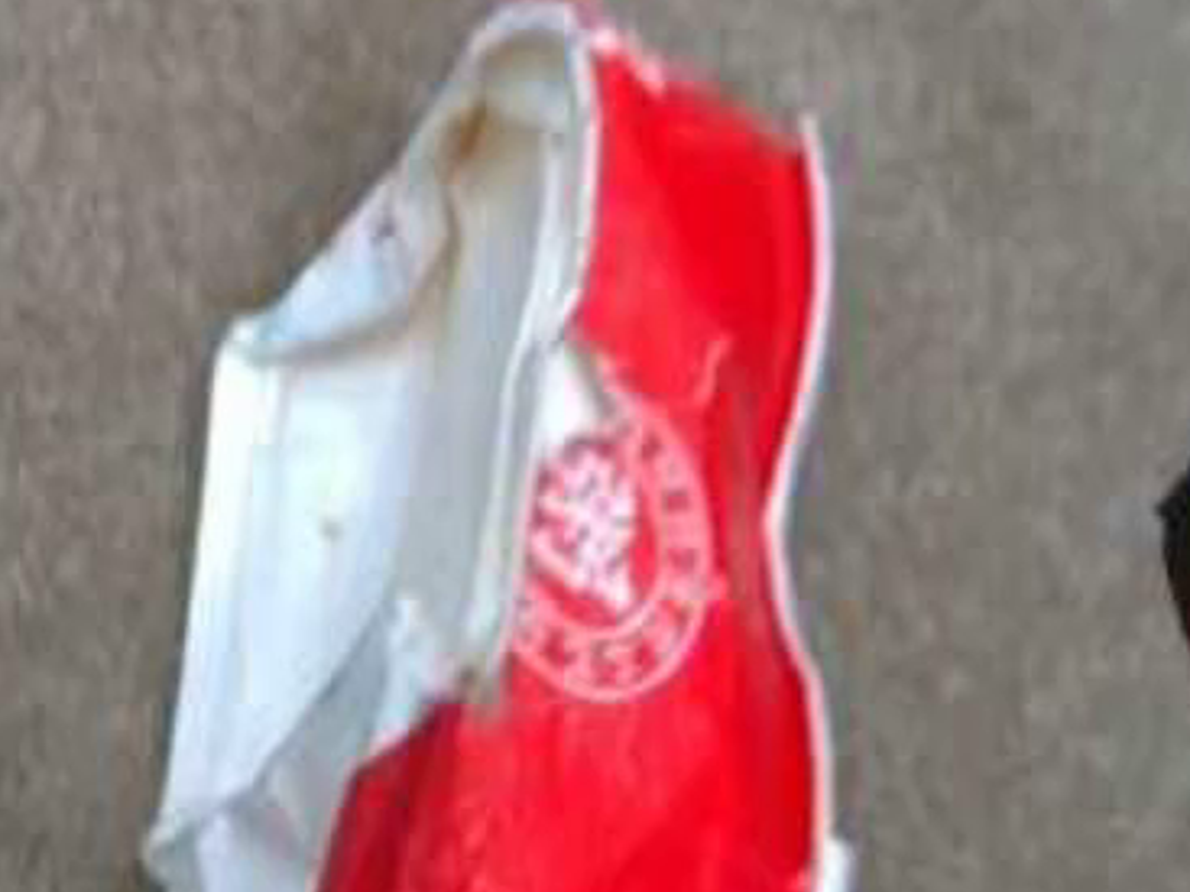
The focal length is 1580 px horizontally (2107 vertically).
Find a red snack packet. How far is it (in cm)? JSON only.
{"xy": [543, 754], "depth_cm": 21.0}
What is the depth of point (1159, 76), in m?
0.333
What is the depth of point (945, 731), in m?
0.265
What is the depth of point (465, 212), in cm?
24.1
